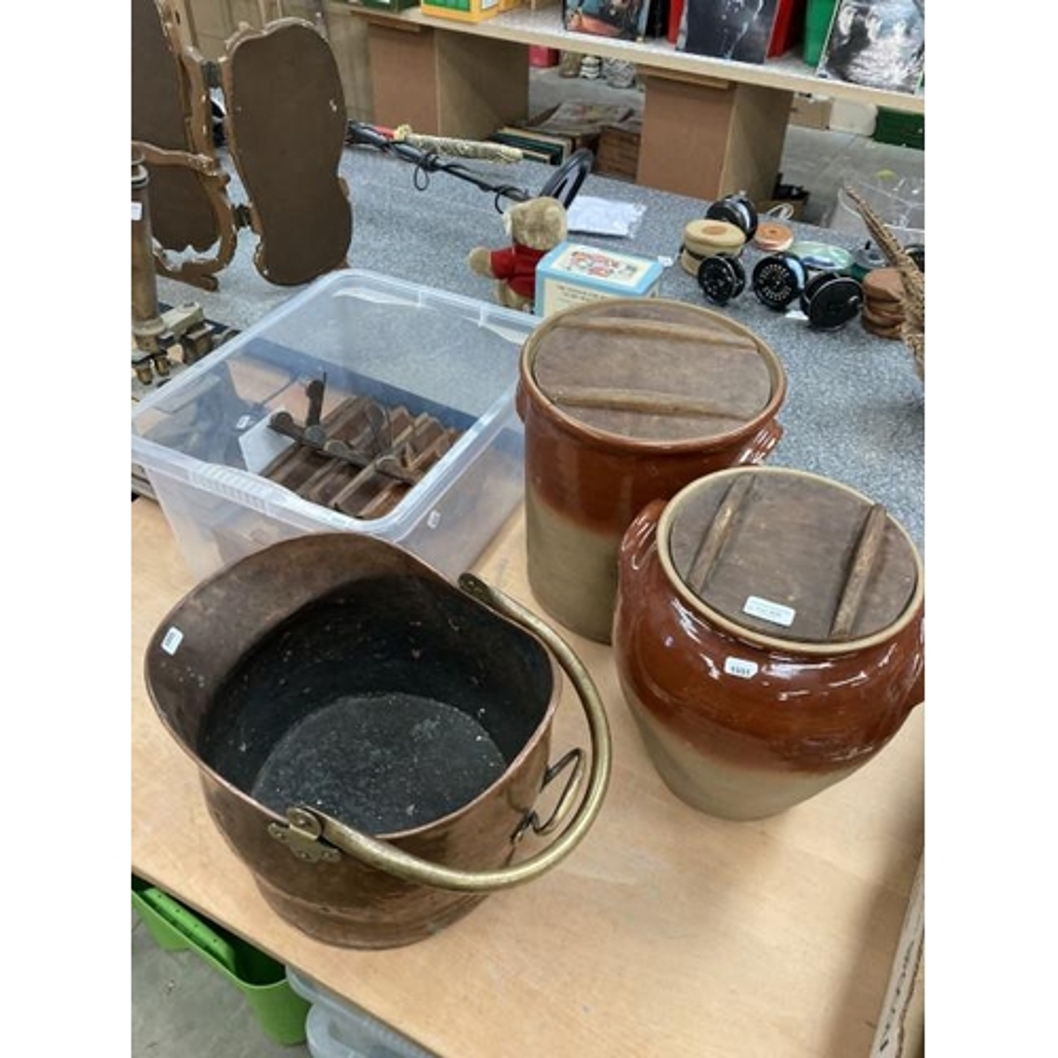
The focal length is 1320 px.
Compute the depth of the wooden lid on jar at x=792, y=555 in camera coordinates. 1.18 m
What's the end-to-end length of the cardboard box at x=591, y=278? 0.17 m
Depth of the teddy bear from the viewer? 1.99 m
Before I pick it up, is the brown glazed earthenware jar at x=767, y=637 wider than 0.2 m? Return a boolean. true
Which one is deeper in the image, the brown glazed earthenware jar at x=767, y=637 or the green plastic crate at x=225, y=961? the green plastic crate
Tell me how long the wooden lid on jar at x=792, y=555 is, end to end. 0.24 m
